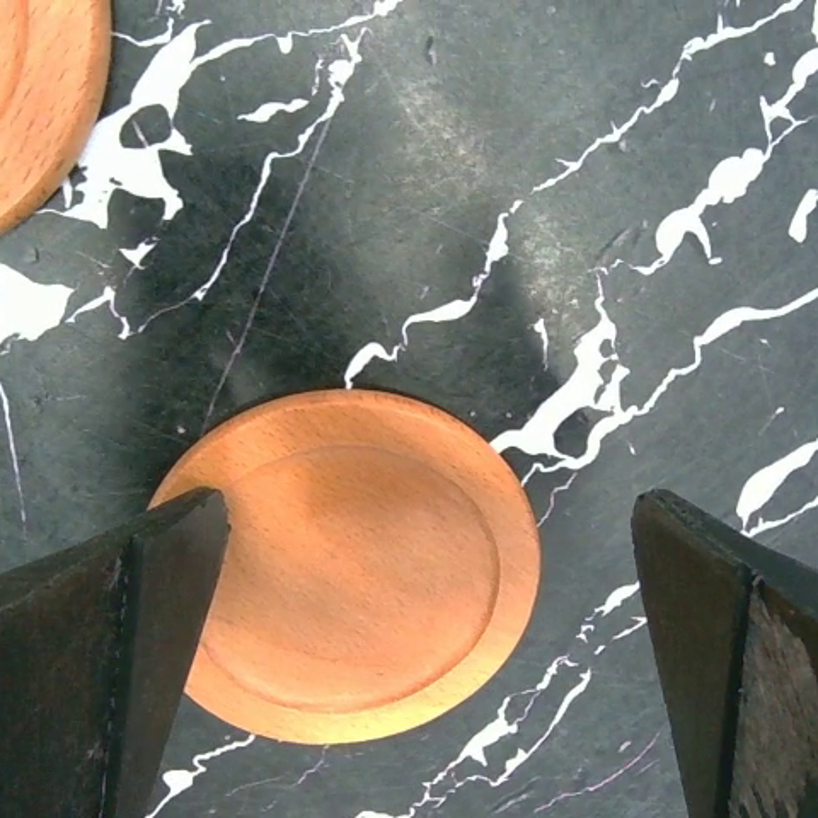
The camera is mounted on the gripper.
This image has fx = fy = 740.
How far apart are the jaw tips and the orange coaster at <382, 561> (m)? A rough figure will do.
0.02

